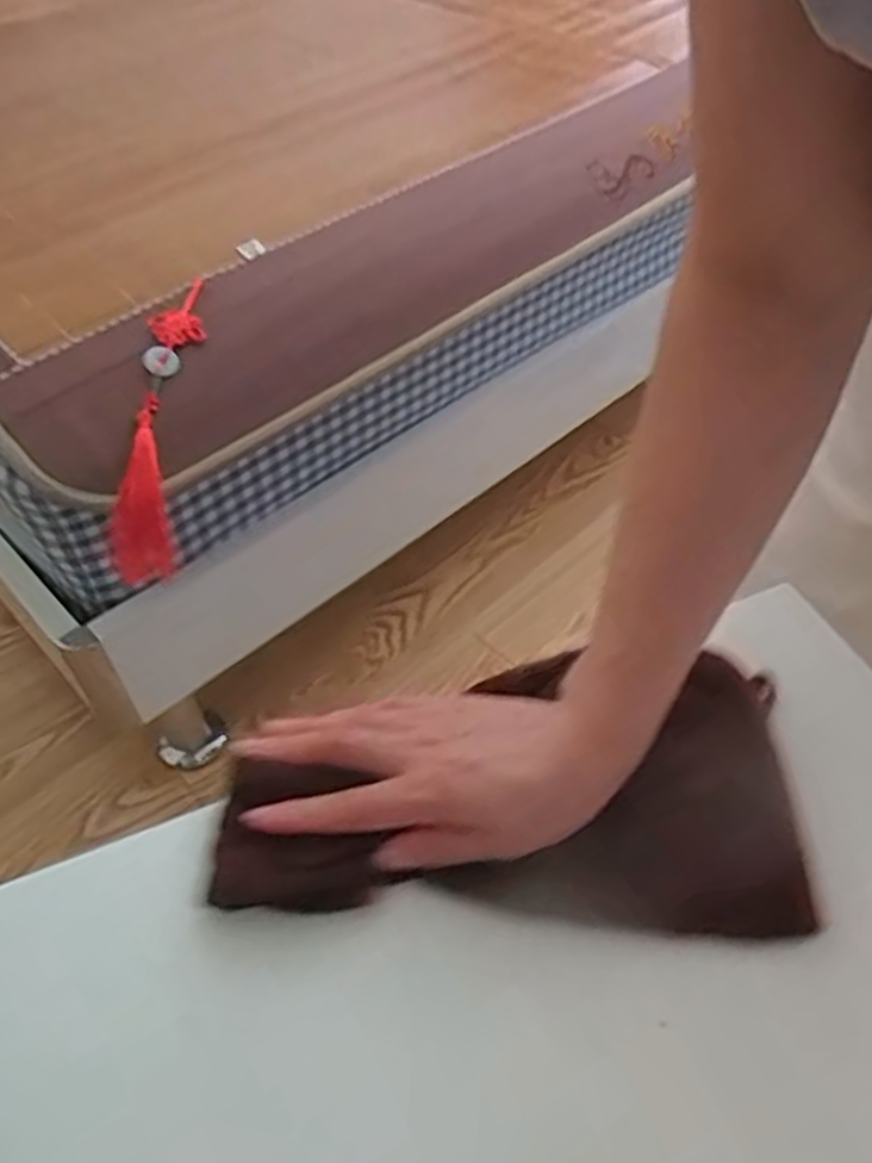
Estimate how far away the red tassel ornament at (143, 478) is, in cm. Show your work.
Endpoints: (190, 288), (152, 583)
Real size ≈ 23.9 cm
Size in pixels = √((190 - 152)² + (583 - 288)²) = 297 px
Focal length ≈ 870 px
Depth = focal length × real size / size in pixels = 870 × 23.9 / 297 = 70.0 cm
